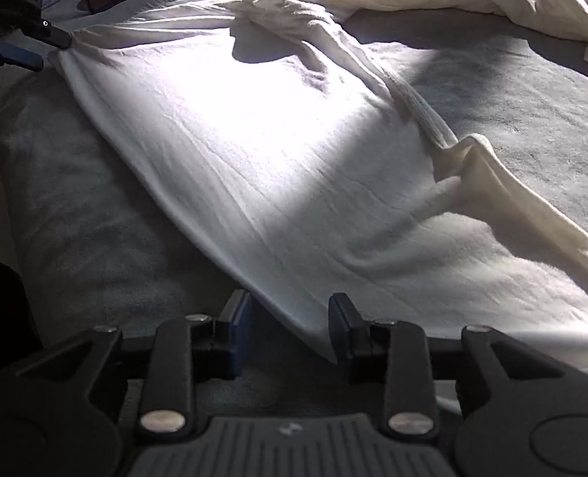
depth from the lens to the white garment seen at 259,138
242 mm
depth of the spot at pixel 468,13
308 mm
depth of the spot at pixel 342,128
239 mm
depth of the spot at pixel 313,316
175 mm
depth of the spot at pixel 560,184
201 mm
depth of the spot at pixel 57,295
199 mm
